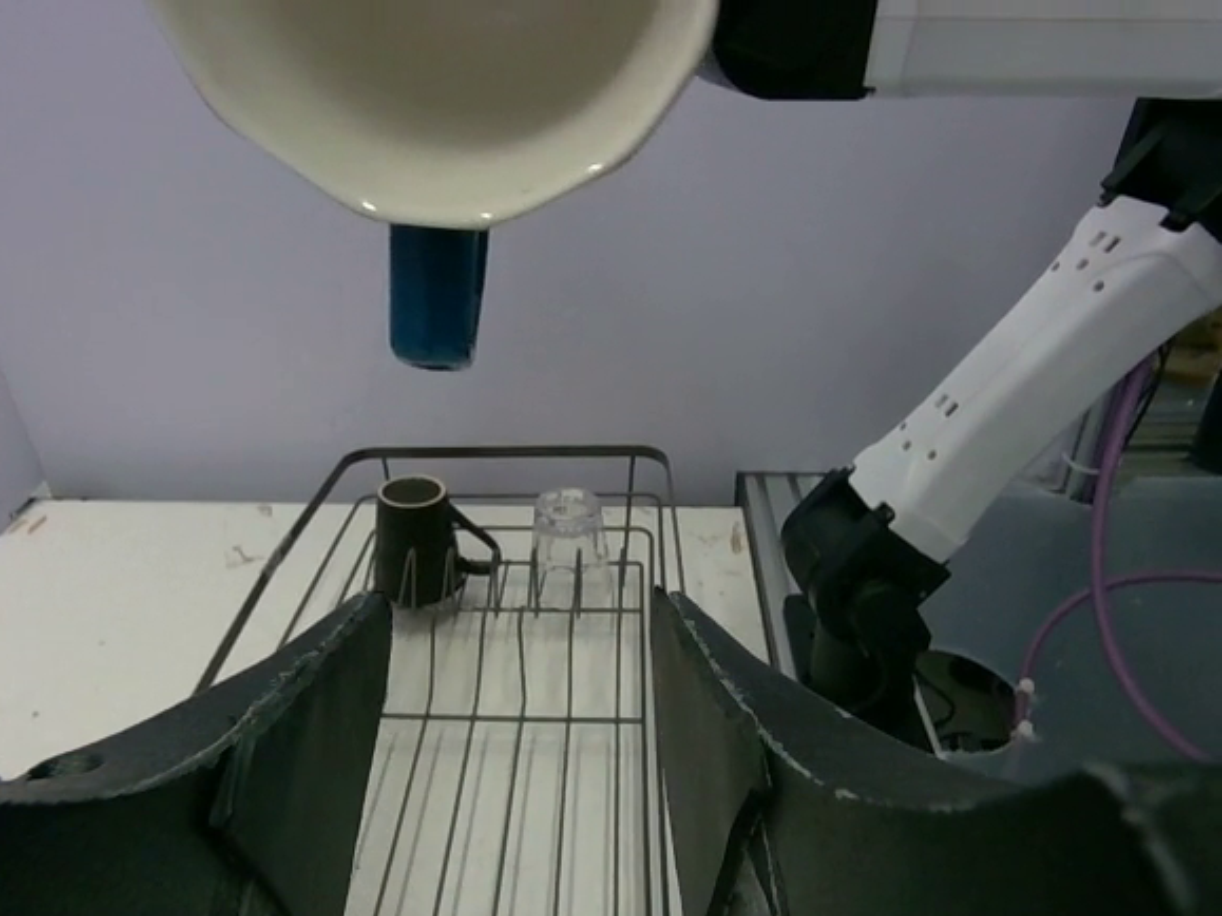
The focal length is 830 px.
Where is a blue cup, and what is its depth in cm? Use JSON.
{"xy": [435, 264], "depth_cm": 14.3}
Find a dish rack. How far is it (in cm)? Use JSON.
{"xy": [511, 885], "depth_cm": 44.3}
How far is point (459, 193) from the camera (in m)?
0.127
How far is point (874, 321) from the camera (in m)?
0.709
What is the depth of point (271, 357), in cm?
78.1
